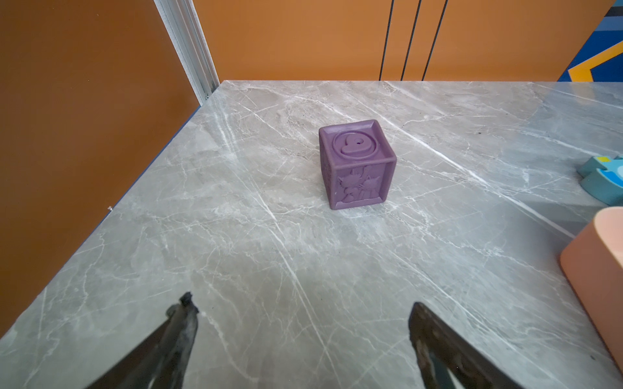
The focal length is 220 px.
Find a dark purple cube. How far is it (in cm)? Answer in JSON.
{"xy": [357, 163], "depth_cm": 17.5}
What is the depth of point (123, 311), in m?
0.171
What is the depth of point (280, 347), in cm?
14.8
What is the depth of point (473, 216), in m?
0.196
